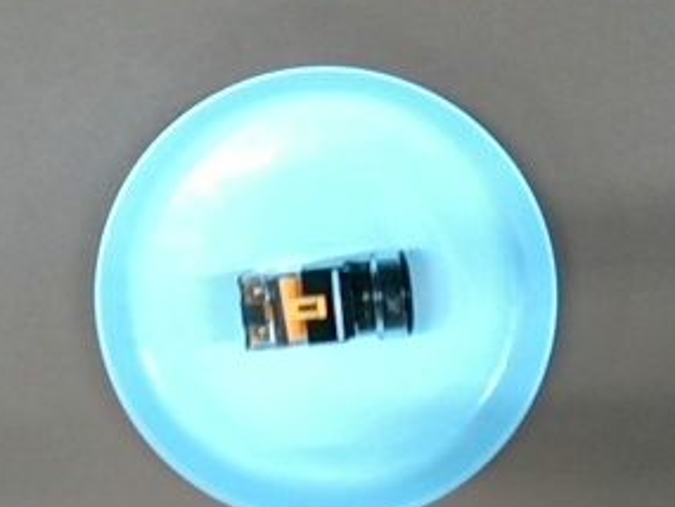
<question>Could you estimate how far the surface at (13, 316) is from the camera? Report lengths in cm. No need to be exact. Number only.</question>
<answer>39</answer>
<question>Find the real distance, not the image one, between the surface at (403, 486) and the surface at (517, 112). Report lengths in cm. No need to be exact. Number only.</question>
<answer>16</answer>
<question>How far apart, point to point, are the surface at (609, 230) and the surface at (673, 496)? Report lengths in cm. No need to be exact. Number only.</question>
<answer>12</answer>
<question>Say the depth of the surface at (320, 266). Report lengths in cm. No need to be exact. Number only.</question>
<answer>36</answer>
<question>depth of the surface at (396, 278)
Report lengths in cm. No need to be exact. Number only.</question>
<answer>36</answer>
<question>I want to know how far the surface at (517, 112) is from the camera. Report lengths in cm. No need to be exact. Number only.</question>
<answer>38</answer>
